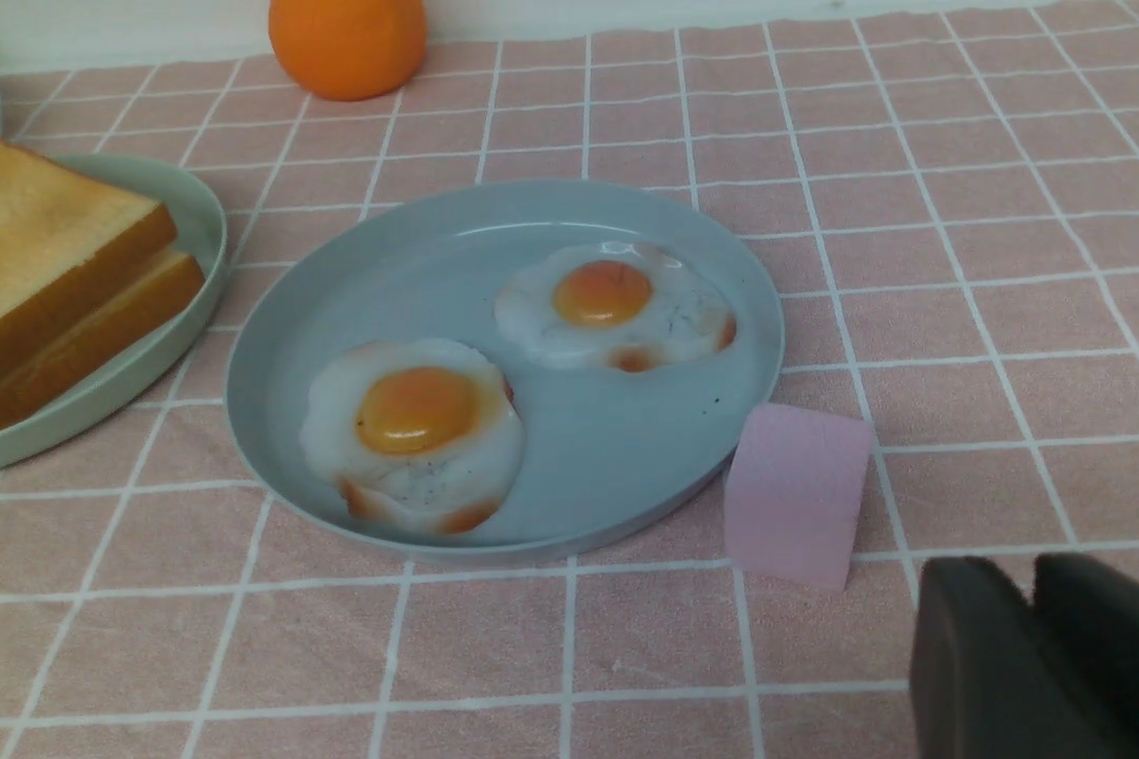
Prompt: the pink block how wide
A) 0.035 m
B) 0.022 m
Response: A)

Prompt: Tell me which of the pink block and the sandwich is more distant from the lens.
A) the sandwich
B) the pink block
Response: A)

